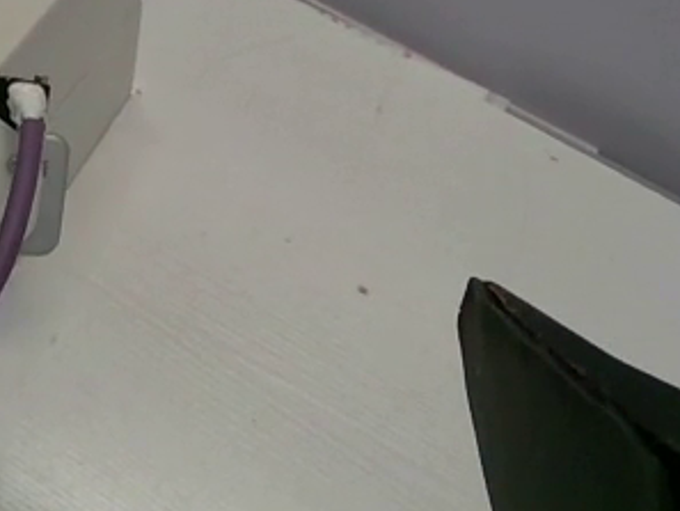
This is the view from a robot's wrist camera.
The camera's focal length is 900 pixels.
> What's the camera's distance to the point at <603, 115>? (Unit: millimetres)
702 millimetres
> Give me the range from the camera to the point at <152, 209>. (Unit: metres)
0.552 metres
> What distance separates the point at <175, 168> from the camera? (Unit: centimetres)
57.7 centimetres
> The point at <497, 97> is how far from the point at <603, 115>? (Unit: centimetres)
8.1 centimetres
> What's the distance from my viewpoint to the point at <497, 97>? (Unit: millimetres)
722 millimetres
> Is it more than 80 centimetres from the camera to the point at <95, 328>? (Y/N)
N
